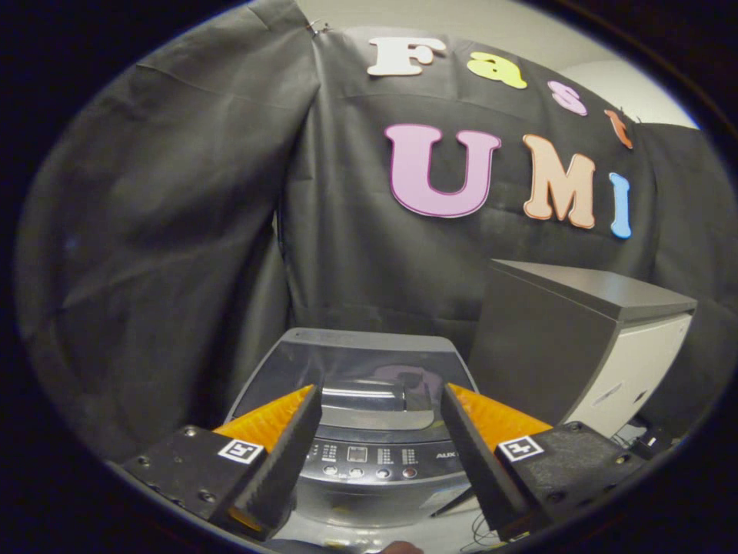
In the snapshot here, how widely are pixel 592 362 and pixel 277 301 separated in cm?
62.7

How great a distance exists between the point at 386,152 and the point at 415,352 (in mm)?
564

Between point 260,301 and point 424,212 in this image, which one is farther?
point 424,212

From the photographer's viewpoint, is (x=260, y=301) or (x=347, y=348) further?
(x=260, y=301)

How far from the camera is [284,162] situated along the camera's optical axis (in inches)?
20.86

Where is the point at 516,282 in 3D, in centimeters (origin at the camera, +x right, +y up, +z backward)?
(21.5, -0.8, -32.6)

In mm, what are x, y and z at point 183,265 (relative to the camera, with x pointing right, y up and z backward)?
(-289, 25, -313)

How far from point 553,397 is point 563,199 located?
2.176 feet

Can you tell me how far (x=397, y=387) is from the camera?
36.6cm

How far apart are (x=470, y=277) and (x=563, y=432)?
0.637 m

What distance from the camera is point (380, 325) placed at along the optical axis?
0.713 m

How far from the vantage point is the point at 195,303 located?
0.342 metres

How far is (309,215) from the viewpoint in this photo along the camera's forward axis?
0.609m

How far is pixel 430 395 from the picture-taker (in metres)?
0.338

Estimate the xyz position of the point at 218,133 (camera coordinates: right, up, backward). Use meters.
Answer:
(-0.271, 0.291, -0.312)

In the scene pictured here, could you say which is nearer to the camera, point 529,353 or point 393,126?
point 529,353

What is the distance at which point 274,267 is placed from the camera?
1.972 feet

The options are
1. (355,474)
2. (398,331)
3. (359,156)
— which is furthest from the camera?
(398,331)

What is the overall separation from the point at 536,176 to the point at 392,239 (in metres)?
0.468

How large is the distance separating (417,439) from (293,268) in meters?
0.537

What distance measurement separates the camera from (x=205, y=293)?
1.199 feet

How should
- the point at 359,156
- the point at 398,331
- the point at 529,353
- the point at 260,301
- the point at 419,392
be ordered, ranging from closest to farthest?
the point at 529,353
the point at 419,392
the point at 260,301
the point at 359,156
the point at 398,331

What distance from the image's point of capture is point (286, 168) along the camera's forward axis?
56.3 centimetres
